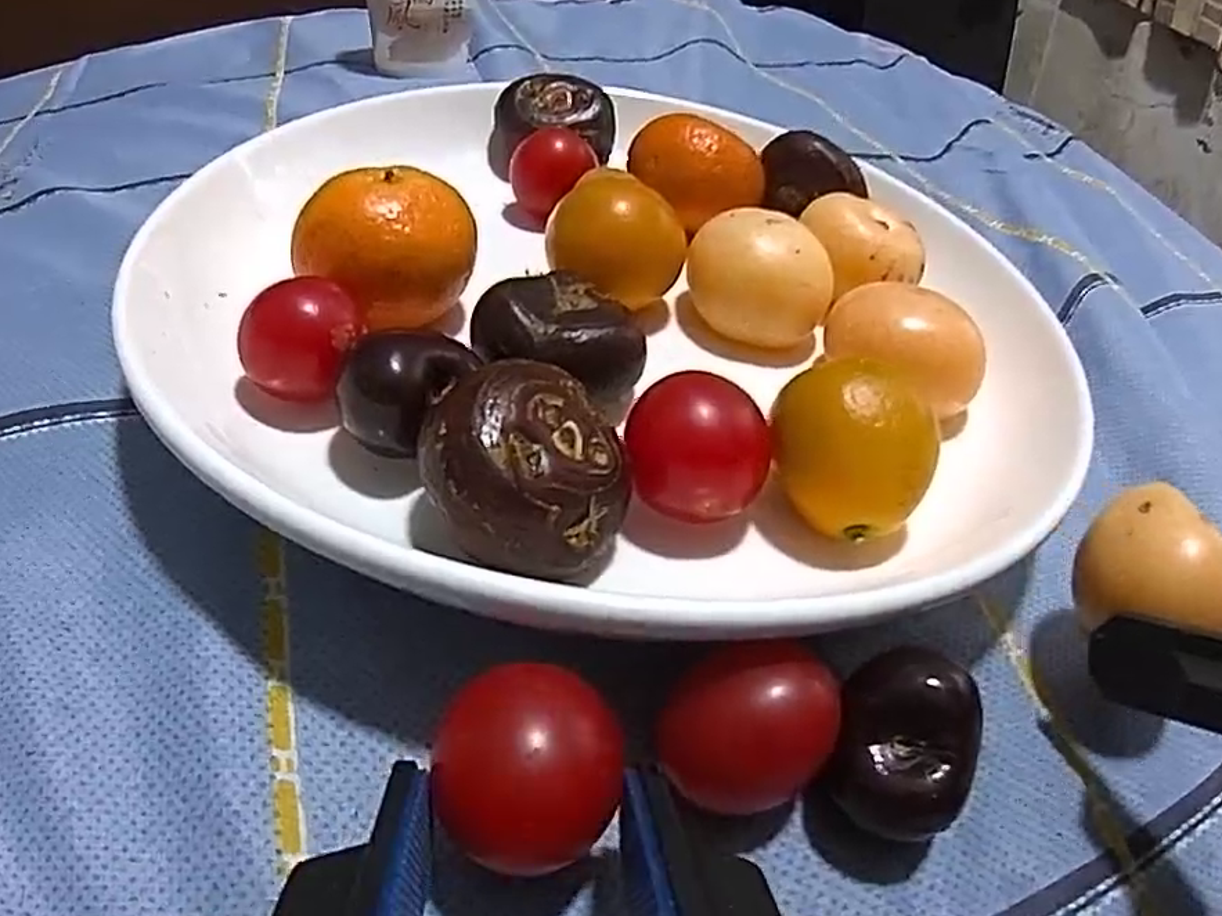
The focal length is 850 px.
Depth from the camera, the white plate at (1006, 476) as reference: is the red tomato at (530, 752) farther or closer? closer
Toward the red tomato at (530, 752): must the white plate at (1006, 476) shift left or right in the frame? left
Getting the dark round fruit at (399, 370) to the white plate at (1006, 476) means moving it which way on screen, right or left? right
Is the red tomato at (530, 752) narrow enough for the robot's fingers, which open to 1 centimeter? Nope.
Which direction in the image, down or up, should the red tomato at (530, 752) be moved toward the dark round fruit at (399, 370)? up
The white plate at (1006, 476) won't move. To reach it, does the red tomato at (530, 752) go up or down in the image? up
